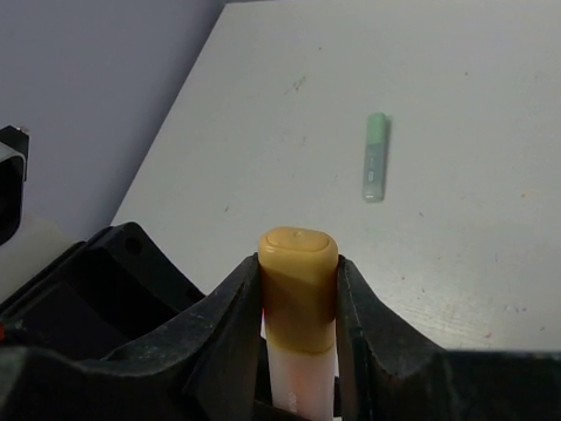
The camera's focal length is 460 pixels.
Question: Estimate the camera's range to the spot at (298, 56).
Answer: Approximately 72.1 centimetres

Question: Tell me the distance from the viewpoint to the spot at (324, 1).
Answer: Approximately 74.6 centimetres

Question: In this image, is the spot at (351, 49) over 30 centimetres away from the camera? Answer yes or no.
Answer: Yes

